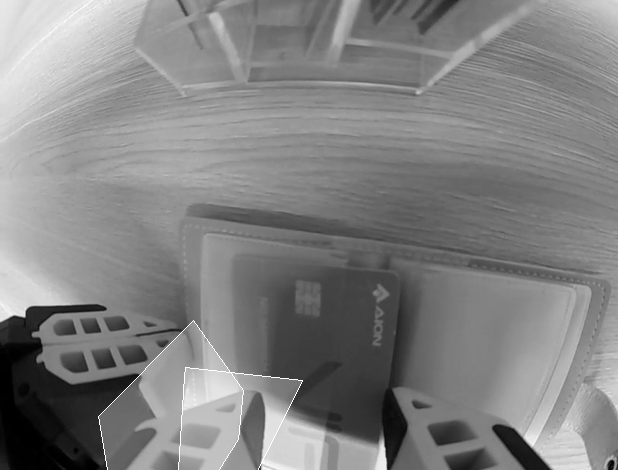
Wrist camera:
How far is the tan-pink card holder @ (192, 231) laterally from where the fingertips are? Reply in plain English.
Close to 0.051 meters to the left.
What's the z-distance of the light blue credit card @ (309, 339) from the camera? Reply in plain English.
Roughly 0.101 meters from the viewpoint.
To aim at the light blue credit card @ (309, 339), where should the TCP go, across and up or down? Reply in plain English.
0.005 meters to the left and 0.011 meters up in the tool frame.
